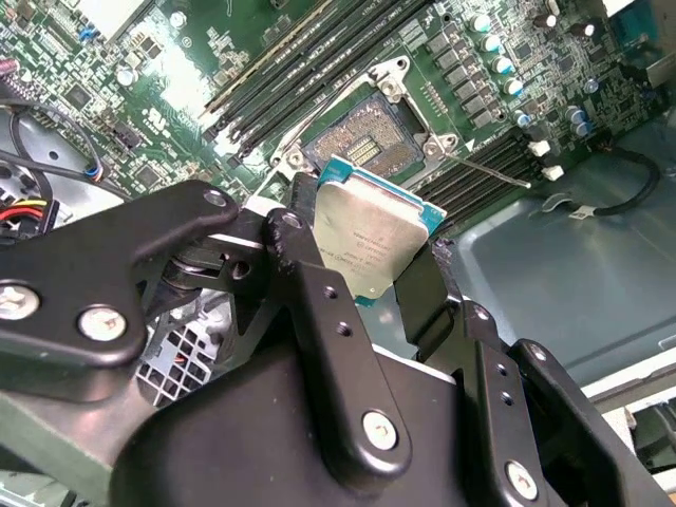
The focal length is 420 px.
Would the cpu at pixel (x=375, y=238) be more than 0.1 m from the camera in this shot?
Yes
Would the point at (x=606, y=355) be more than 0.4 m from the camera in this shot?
No
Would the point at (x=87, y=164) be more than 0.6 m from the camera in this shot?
No
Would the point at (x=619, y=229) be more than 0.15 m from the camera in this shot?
Yes
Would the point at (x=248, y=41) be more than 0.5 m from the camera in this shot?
No
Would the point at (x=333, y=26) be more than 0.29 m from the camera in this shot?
No
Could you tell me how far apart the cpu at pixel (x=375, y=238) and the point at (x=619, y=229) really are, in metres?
Approximately 0.153 m
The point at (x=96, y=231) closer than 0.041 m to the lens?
No
